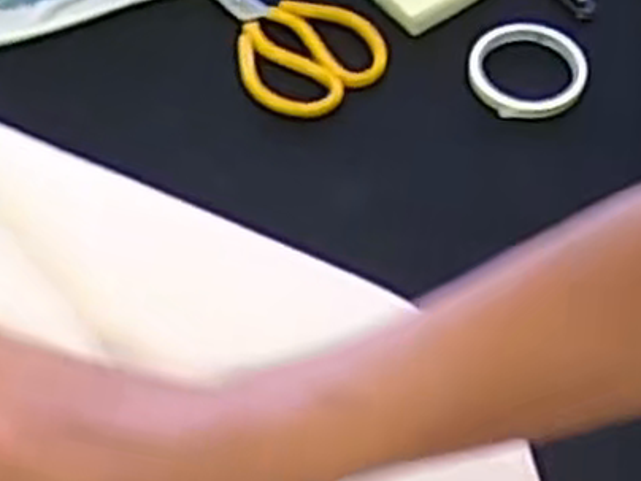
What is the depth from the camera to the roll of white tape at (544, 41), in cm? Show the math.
Edge pixels: (466, 71), (588, 71)
Real span across the line of sight: about 9.8 cm
Span in the image = 588 - 466 = 122 px
Focal length: about 1160 px
Distance = focal length * real span / span in the image = 1160 * 9.8 / 122 = 93.2 cm
